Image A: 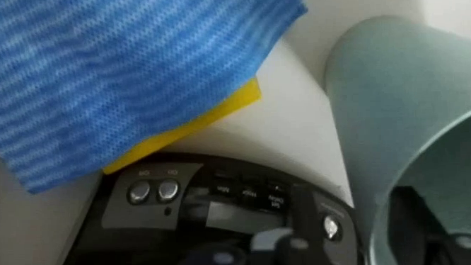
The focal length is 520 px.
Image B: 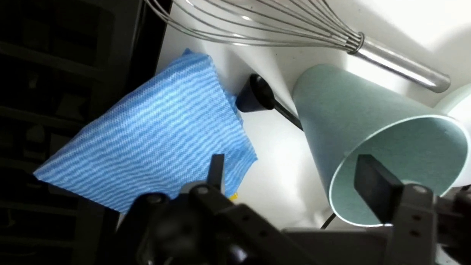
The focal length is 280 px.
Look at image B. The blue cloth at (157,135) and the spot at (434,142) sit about 199mm from each other.
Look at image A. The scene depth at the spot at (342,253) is 270mm.
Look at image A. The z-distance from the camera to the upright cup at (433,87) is 149mm.
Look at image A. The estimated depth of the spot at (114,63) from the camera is 205mm.
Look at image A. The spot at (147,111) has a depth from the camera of 223mm.
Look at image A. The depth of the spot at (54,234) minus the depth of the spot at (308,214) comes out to 145mm.
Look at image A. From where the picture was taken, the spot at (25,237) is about 289mm away.
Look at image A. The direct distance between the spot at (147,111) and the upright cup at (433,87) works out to 120mm.
